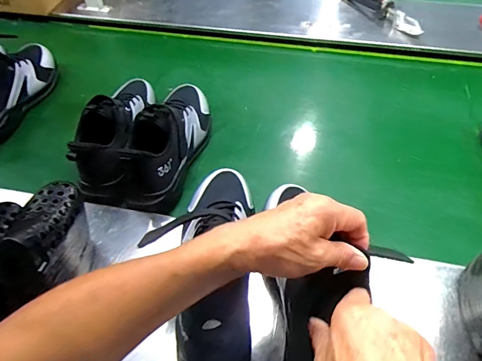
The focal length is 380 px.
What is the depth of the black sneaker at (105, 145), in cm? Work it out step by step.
Edge pixels: (135, 78), (94, 202)
Actual span across the view ≈ 22.8 cm
Span in pixels = √((135 - 94)² + (202 - 78)²) = 131 px
Depth = focal length × actual span / span in pixels = 380 × 22.8 / 131 = 66.1 cm
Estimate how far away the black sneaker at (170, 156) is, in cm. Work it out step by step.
Edge pixels: (193, 84), (132, 209)
Actual span across the view ≈ 23.6 cm
Span in pixels = √((193 - 132)² + (209 - 84)²) = 139 px
Depth = focal length × actual span / span in pixels = 380 × 23.6 / 139 = 64.5 cm
